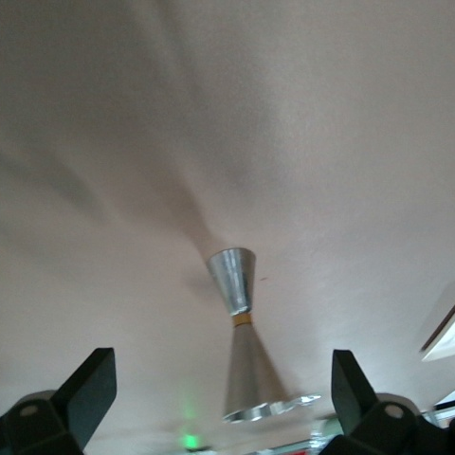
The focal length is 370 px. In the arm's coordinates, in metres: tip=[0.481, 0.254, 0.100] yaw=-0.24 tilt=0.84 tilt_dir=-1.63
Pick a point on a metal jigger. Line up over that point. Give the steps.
Metal jigger: pixel (257, 395)
Spot straight below the gripper: (192, 196)
Offset right in the image ≈ 0.017 m
Offset up in the image ≈ -0.072 m
Image right, in the arm's axes = (cos(yaw), sin(yaw)) = (cos(-0.24), sin(-0.24)) = (0.971, -0.238)
Image up, in the arm's axes = (-sin(yaw), cos(yaw)) = (0.238, 0.971)
Move = offset right × image right + offset up × image up = 0.017 × (0.971, -0.238) + (-0.072) × (0.238, 0.971) = (-0.001, -0.074) m
Goal = tip + move = (0.481, 0.254) + (-0.001, -0.074) = (0.480, 0.180) m
Distance to move = √((-0.001)² + (-0.074)²) = 0.074 m
Lined up before the move (within 0.02 m)? 0.074 ≥ 0.02, so no
